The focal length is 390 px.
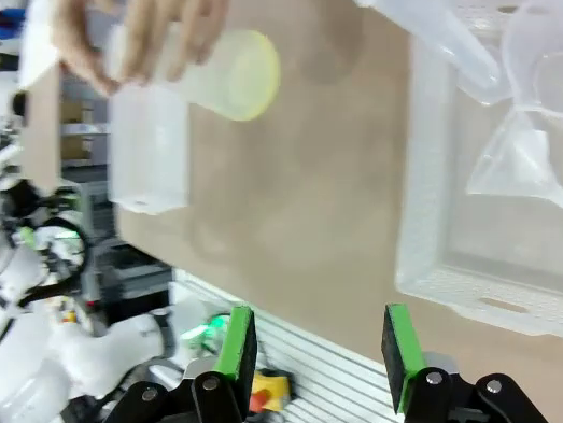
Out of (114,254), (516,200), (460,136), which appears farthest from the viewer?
(114,254)

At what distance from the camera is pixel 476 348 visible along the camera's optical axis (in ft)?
1.261

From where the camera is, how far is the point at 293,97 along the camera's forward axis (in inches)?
21.05

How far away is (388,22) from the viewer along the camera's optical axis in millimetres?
424

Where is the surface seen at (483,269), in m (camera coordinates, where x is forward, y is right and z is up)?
(0.376, 0.216, -0.061)

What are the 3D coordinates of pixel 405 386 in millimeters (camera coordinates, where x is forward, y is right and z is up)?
(99, 35, -50)

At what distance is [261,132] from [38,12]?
75.95 inches

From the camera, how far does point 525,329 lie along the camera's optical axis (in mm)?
282

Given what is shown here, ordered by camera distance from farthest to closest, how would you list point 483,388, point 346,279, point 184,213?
1. point 184,213
2. point 346,279
3. point 483,388

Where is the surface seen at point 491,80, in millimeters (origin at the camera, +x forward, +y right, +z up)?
(340, 209, 135)

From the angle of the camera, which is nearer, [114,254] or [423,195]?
[423,195]

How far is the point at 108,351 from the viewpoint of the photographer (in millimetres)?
741

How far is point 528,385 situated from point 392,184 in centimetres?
28.4

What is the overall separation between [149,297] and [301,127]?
2.196 m

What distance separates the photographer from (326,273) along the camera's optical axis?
52.7 centimetres

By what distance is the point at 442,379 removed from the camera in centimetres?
9.4

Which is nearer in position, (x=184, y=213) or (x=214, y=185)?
(x=214, y=185)

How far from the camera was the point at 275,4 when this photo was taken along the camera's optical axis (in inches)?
21.21

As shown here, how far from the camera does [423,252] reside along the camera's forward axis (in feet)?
1.274

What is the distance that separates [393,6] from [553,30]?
0.233 meters

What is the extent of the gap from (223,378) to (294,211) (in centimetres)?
45.9

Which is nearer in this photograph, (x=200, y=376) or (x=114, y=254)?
(x=200, y=376)

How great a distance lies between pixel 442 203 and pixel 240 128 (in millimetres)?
345
